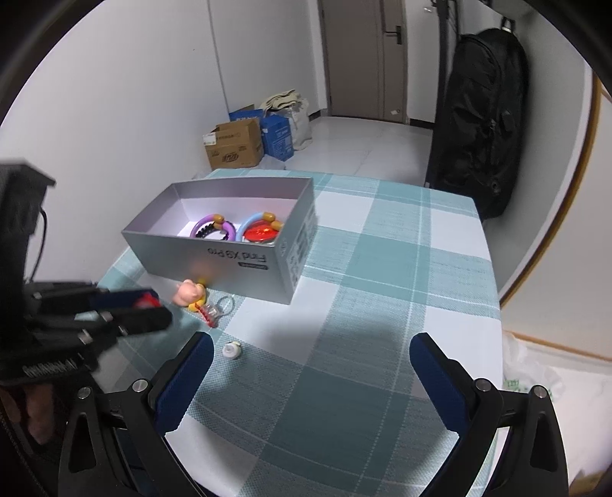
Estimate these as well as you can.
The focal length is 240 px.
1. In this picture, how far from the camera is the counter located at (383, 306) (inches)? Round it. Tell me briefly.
Approximately 7in.
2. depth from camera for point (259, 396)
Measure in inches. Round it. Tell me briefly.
Roughly 5in.
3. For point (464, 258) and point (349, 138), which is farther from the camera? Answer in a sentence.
That would be point (349, 138).
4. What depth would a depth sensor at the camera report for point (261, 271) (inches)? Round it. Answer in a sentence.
It's roughly 6in from the lens.
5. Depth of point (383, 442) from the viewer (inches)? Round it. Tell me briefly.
Looks like 4in.
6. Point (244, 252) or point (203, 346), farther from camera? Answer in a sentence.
It's point (244, 252).
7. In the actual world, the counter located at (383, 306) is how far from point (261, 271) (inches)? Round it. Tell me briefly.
Estimated: 4in.
